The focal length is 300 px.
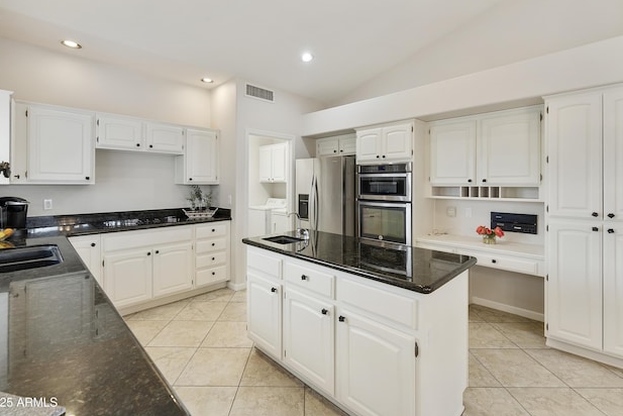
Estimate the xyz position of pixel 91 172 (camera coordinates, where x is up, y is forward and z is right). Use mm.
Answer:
(385, 3193, -2362)

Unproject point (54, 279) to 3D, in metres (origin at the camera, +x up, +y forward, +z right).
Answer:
(-0.32, 1.34, -1.16)

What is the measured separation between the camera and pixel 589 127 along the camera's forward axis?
2.41 m

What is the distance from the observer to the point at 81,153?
10.3ft

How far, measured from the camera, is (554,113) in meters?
2.57

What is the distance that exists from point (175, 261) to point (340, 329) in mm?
2569

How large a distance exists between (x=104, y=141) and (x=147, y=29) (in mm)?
1266

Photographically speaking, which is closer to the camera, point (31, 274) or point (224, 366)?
point (31, 274)

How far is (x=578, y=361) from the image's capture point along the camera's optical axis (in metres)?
2.47

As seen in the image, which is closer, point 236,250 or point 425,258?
point 425,258

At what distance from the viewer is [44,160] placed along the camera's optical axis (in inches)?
115

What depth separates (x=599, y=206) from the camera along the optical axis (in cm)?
238

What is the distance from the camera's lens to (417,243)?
11.5 feet

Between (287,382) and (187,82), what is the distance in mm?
3926

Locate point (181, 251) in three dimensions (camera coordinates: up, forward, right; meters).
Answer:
(-0.53, 3.63, -1.58)

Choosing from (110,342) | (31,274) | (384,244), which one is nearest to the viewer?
(110,342)

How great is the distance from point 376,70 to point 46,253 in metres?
4.17

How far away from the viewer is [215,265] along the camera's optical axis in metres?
3.95

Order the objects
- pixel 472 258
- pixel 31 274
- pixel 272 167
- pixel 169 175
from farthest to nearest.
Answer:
pixel 272 167
pixel 169 175
pixel 472 258
pixel 31 274

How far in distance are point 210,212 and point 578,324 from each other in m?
4.11

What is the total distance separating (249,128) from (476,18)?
298 cm

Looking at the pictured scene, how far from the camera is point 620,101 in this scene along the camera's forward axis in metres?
2.29

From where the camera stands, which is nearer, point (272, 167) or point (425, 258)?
point (425, 258)
